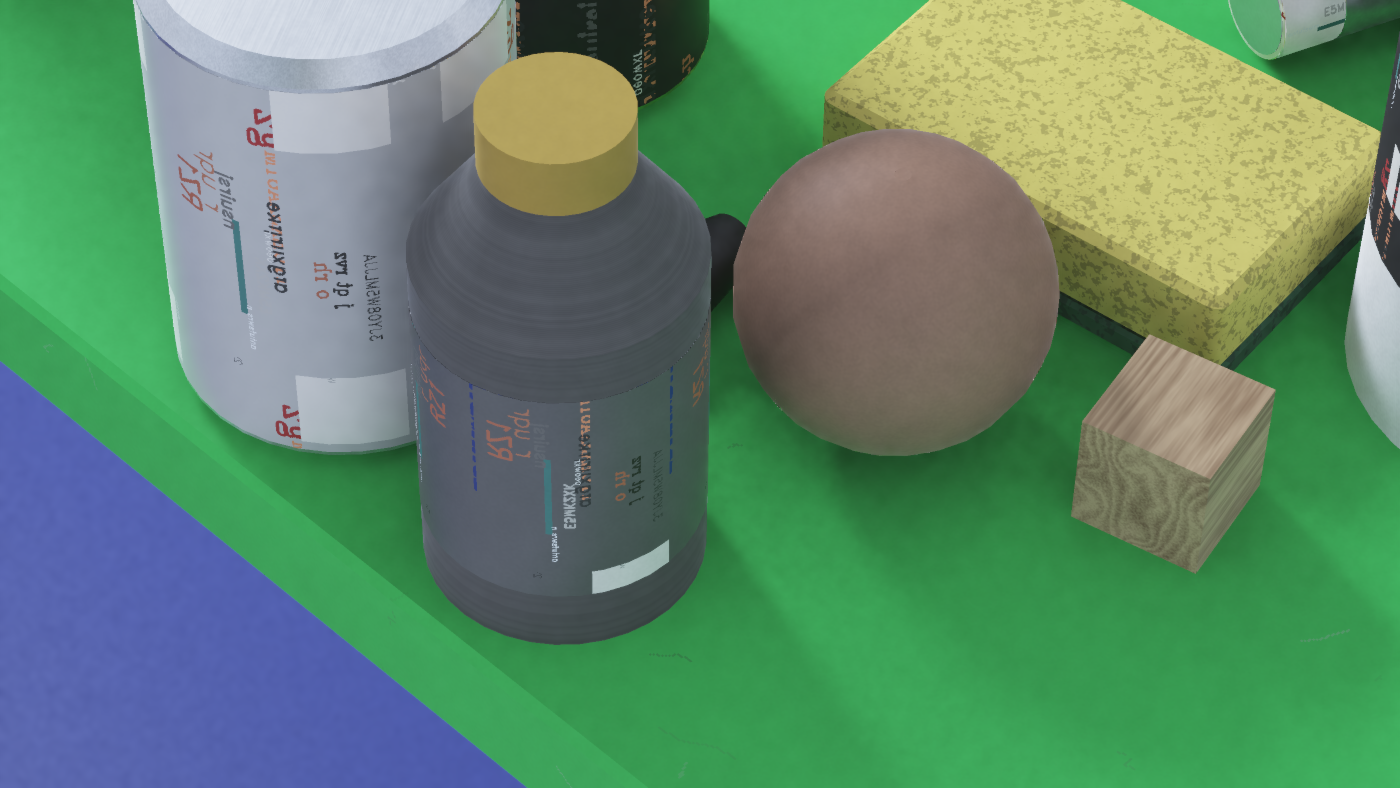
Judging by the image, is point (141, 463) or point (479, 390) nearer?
point (479, 390)

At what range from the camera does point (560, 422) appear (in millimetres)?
749

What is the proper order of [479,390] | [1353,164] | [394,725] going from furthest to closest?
[394,725] > [1353,164] > [479,390]

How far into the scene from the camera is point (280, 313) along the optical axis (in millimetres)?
796

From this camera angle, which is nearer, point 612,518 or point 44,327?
point 612,518

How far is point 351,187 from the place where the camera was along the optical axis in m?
0.770

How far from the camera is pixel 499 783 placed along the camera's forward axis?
175.8cm

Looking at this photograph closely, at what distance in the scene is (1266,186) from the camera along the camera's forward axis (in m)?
0.848

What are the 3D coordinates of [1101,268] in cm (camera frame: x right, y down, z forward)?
(8.4, -2.6, 84.1)

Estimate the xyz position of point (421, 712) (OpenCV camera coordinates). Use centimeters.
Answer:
(-12.4, 14.2, 178.5)

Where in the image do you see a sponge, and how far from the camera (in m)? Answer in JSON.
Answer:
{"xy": [1133, 160], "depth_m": 0.853}

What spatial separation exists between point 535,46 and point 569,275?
0.155m

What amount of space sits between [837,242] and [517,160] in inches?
3.59

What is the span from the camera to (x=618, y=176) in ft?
2.391

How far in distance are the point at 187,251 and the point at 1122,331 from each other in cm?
19.9

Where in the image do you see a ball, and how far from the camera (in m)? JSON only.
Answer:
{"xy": [895, 292], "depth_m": 0.784}

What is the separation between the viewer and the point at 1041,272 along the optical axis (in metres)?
0.801

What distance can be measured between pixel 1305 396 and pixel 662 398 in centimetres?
16.2

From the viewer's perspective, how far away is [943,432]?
80.3 centimetres
